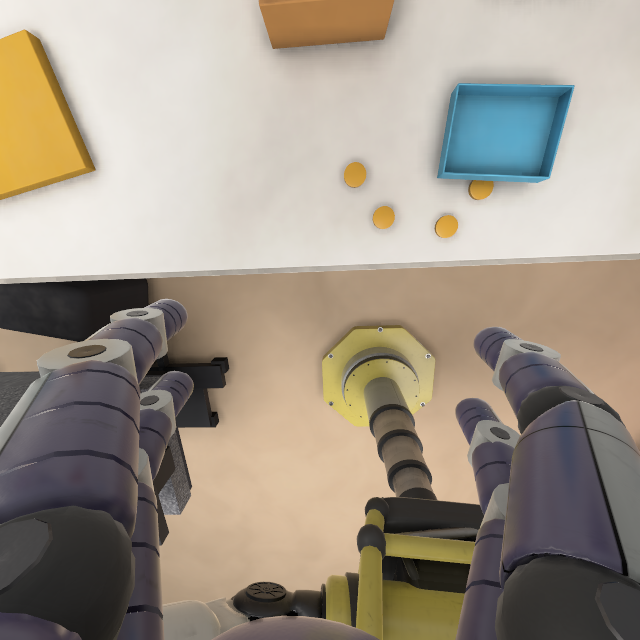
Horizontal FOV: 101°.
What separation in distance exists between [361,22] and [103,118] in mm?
434

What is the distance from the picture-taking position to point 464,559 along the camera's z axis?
46.5 centimetres

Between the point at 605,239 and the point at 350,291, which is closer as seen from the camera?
the point at 605,239

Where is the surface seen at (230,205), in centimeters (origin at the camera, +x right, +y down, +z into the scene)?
(-16.1, -20.6, 47.2)

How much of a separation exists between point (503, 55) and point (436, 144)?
0.466 feet

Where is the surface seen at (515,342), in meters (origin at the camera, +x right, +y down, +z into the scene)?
(0.113, 0.013, 0.152)

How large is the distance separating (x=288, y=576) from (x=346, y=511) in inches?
29.99

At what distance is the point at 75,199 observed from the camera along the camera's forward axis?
1.575 feet

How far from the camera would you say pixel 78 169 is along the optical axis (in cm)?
44.5

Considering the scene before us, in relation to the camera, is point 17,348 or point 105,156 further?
point 17,348

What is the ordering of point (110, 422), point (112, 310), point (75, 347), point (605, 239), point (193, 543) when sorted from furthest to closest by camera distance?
1. point (193, 543)
2. point (112, 310)
3. point (605, 239)
4. point (75, 347)
5. point (110, 422)

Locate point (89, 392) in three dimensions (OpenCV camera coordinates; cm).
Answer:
(-6.9, 2.2, 7.8)

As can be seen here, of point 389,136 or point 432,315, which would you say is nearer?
point 389,136

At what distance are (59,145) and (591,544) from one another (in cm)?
70.1

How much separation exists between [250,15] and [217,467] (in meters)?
1.901

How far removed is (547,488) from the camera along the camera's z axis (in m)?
0.061

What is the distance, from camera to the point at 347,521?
1.695 m

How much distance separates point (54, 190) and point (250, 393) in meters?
1.165

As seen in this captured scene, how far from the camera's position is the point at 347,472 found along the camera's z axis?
157.7cm

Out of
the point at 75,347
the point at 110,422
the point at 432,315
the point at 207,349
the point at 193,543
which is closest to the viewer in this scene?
the point at 110,422

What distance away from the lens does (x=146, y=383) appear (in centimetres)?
86.4

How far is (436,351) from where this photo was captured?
1324 millimetres

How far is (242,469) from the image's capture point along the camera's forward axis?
160.6cm
